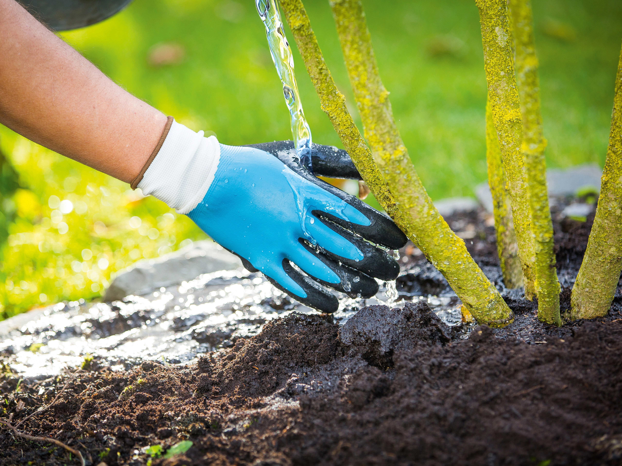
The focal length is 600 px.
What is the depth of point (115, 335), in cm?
57.7
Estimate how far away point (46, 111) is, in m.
0.463
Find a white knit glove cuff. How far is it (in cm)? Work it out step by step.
Location: (182, 168)
Edges: (164, 202), (202, 131)
Span in pixels = √((202 − 164)² + (202 − 131)²) = 81 px
Real span ≈ 6.7 cm
Depth = focal length × real span / span in pixels = 600 × 6.7 / 81 = 49.6 cm
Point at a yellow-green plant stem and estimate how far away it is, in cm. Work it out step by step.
Location: (501, 207)
Edges: (487, 99), (514, 287)
Span in pixels = √((514 − 487)² + (287 − 99)²) = 190 px
Real span ≈ 16.0 cm
Depth = focal length × real span / span in pixels = 600 × 16.0 / 190 = 50.5 cm
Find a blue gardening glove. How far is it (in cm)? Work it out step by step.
Location: (278, 214)
Edges: (158, 152), (395, 275)
Span in pixels = √((395 − 158)² + (275 − 152)²) = 267 px
Real span ≈ 22.3 cm
Depth = focal length × real span / span in pixels = 600 × 22.3 / 267 = 50.1 cm
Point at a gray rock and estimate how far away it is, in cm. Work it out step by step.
Location: (171, 269)
Edges: (105, 291), (236, 256)
Span in pixels = √((236 − 105)² + (291 − 256)²) = 136 px
Real span ≈ 15.3 cm
Depth = focal length × real span / span in pixels = 600 × 15.3 / 136 = 67.5 cm
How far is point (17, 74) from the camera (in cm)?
44.9
